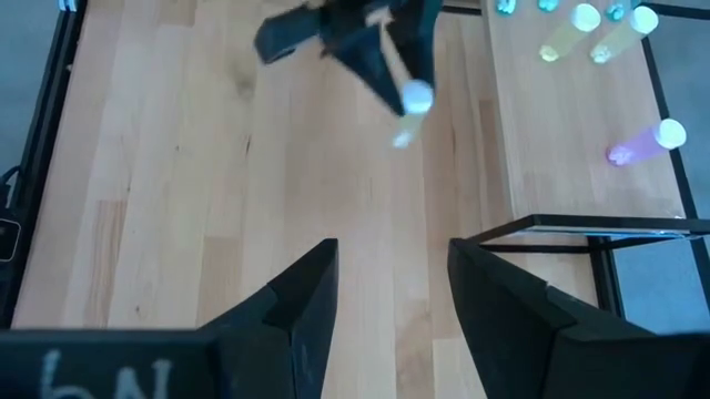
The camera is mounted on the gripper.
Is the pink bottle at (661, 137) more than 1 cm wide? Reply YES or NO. YES
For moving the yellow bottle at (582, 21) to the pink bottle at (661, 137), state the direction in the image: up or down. down
